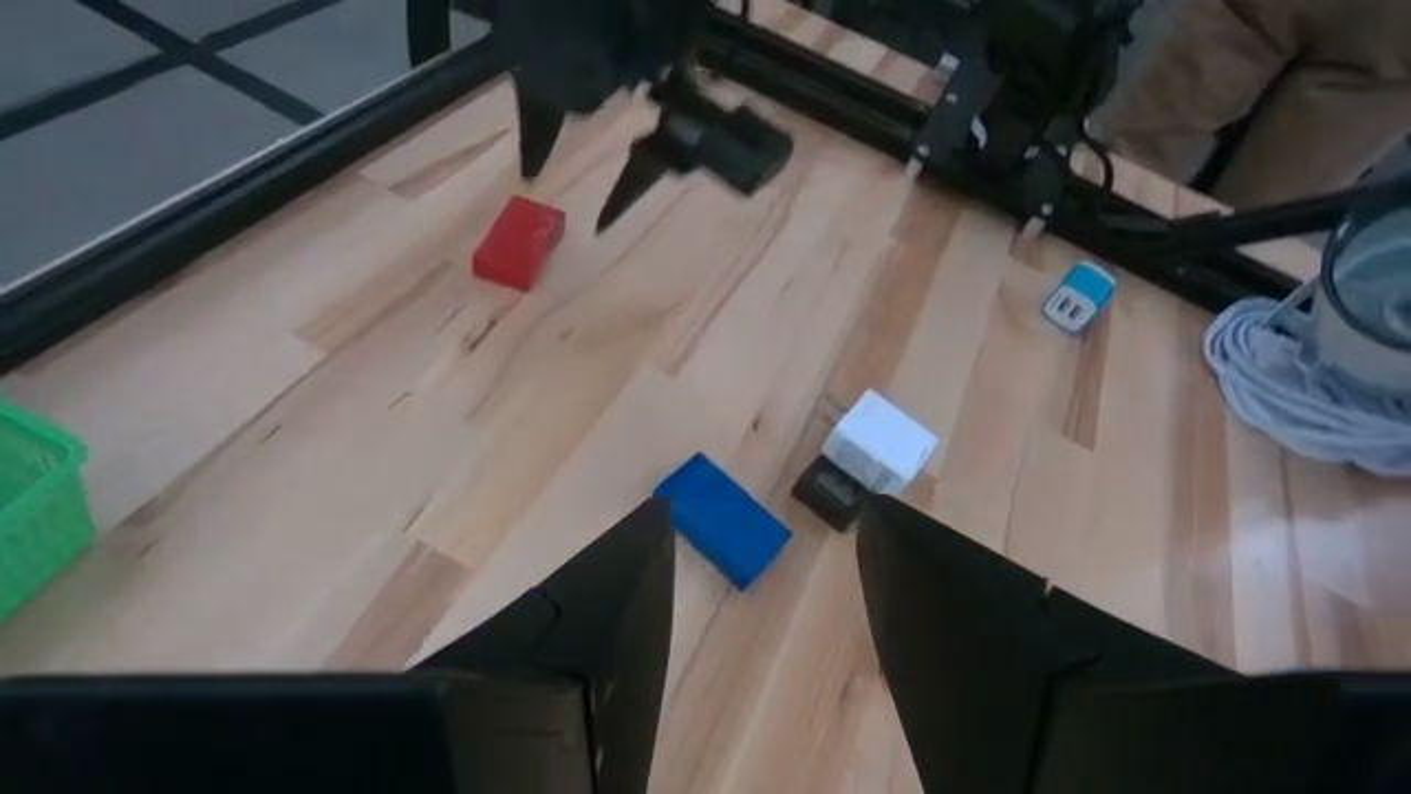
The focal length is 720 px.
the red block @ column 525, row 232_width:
3.7 centimetres
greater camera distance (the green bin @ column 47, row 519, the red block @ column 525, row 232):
the red block
